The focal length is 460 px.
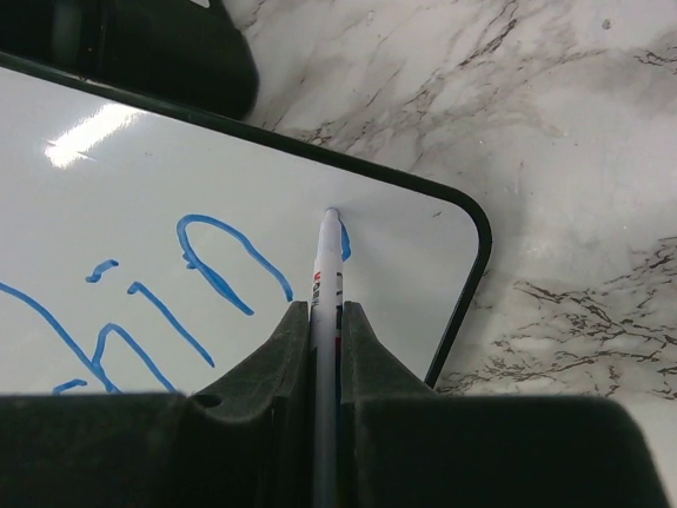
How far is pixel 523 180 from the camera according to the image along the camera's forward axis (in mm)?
205

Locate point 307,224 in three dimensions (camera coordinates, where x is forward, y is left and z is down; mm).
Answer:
(184, 12, -12)

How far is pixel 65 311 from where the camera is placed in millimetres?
190

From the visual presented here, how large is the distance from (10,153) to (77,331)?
0.074 metres

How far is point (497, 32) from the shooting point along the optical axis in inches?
8.21

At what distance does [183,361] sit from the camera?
0.202 metres

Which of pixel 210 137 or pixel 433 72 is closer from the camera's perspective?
pixel 210 137

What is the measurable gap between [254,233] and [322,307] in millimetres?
62

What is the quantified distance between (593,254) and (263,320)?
0.465 ft

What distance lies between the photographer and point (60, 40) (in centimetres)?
20.3

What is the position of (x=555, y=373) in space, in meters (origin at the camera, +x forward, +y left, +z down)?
(0.201, -0.096, 0.053)

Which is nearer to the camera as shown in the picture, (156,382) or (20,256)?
(20,256)

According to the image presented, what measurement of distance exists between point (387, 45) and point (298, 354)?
0.200 metres

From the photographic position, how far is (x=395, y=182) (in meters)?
0.181

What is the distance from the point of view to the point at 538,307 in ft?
0.670

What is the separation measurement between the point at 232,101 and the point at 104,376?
176mm

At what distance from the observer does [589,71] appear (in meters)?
0.187

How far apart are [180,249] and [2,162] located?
69 millimetres

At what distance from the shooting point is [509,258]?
0.211m

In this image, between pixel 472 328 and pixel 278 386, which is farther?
pixel 472 328

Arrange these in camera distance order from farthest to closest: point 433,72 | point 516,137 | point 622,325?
point 433,72 > point 516,137 > point 622,325

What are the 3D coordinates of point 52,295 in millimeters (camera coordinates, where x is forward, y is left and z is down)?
(187, 115, 17)

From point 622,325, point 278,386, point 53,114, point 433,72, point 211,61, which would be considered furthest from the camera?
point 211,61
